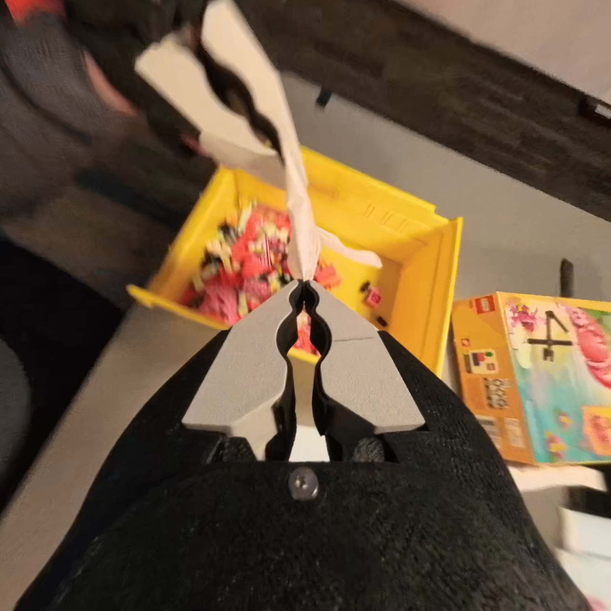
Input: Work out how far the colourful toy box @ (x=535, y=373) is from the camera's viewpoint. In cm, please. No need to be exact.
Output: 29
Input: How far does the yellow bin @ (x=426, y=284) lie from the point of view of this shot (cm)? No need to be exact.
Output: 30
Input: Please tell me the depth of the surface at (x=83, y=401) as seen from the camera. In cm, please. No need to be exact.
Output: 27
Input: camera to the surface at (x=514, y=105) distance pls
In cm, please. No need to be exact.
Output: 177
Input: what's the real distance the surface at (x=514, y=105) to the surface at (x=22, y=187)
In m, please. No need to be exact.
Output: 2.63
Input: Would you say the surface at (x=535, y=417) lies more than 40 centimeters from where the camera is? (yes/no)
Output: No
